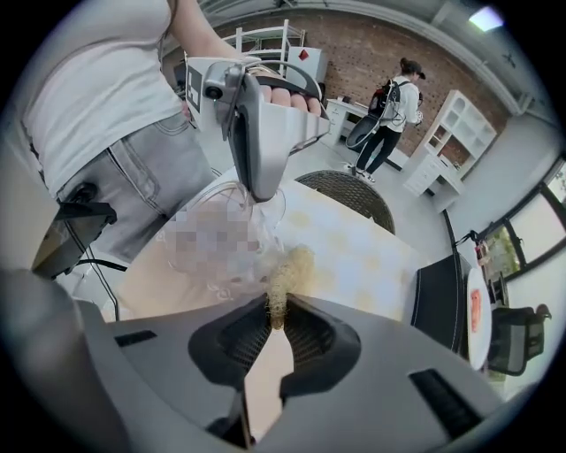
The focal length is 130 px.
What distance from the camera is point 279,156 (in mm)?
102

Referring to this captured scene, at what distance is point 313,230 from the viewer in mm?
222

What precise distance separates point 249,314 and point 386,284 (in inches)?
9.15

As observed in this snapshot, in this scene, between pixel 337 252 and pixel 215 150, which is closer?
pixel 337 252

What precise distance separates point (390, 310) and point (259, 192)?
0.859ft

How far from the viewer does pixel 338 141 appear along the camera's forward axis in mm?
2168

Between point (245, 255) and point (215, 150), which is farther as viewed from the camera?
point (215, 150)

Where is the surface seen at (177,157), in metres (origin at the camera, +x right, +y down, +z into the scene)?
(-0.185, -0.131, 0.190)

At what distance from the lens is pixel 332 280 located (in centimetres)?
18.3

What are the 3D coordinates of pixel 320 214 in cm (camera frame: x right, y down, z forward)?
(7.7, -2.7, 24.0)

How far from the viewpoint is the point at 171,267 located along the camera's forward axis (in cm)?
16.8

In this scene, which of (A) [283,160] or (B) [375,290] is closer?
(A) [283,160]

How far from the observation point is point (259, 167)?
0.337ft

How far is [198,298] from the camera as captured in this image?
0.153m

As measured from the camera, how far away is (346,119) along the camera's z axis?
1845 mm

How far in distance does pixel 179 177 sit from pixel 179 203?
5.5cm

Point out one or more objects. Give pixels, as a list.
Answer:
- scrubber (289,269)
- cup (259,212)

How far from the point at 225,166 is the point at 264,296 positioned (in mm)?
1832
